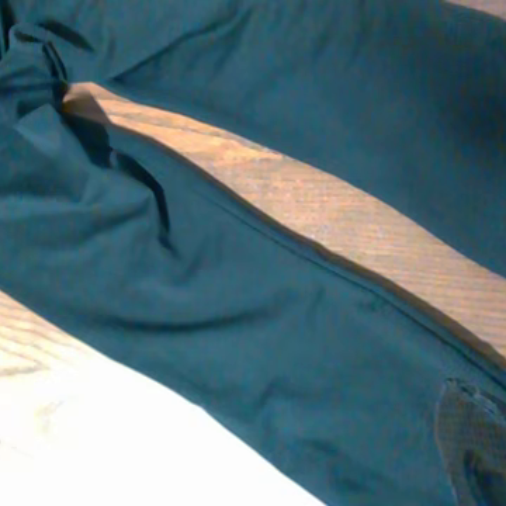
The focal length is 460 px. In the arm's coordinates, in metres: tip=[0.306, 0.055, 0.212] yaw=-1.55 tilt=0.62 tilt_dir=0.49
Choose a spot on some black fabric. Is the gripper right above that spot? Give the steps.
Black fabric: pixel (436, 104)
Where the gripper would land: (312, 339)
Offset right in the image ≈ 0.081 m
Offset up in the image ≈ 0.151 m
Image right, in the arm's axes = (cos(yaw), sin(yaw)) = (cos(-1.55), sin(-1.55)) = (0.021, -1.000)
Image up, in the arm's axes = (-sin(yaw), cos(yaw)) = (1.000, 0.021)
Move = offset right * image right + offset up * image up = 0.081 * (0.021, -1.000) + 0.151 * (1.000, 0.021) = (0.153, -0.078) m
Goal = tip + move = (0.306, 0.055) + (0.153, -0.078) = (0.459, -0.023) m
Distance to move = sqrt(0.153^2 + (-0.078)^2) = 0.172 m
Lined up (within 0.02 m)? 0.172 >= 0.02, so no
